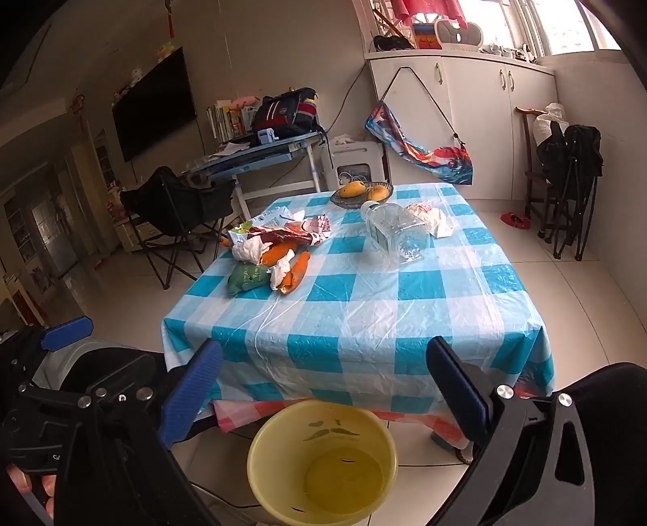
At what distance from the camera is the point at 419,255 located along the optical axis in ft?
1.067

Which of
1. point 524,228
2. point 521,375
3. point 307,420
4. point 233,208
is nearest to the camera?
point 521,375

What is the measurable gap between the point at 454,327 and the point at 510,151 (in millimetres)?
1457

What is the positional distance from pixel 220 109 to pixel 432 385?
1819 mm

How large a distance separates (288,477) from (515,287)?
49.7cm

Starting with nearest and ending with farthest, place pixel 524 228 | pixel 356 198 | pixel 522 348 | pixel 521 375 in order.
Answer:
pixel 522 348, pixel 521 375, pixel 356 198, pixel 524 228

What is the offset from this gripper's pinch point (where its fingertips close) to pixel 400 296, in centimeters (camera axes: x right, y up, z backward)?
(8.6, 0.9, -13.9)

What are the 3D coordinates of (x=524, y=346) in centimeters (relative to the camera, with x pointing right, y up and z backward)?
(20.2, -7.5, -18.1)

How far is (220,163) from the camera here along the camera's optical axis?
1.300m

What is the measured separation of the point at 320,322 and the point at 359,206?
0.329m

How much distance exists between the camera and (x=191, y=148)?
1.714m

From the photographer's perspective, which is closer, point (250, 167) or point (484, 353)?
point (484, 353)

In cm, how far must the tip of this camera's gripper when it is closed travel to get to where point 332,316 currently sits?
13.8

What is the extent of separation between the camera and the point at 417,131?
44.41 inches

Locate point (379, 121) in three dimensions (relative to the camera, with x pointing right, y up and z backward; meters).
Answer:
(0.296, 0.789, -1.118)

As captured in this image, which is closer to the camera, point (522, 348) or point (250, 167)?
point (522, 348)

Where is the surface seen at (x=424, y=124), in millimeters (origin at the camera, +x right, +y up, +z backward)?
(547, 795, -1093)

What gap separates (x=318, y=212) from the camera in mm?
548

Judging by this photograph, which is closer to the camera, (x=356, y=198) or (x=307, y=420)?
(x=307, y=420)

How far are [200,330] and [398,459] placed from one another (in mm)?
494

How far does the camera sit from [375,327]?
23.7 cm

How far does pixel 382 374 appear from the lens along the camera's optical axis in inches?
9.56

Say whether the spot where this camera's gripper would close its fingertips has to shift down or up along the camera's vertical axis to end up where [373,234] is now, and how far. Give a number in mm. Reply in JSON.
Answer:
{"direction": "up", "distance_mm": 93}

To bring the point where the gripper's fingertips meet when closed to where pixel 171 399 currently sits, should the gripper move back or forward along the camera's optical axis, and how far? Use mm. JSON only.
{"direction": "back", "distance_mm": 68}

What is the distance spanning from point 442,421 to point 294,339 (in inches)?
11.08

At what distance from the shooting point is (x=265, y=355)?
0.268 metres

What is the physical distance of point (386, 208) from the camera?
13.62 inches
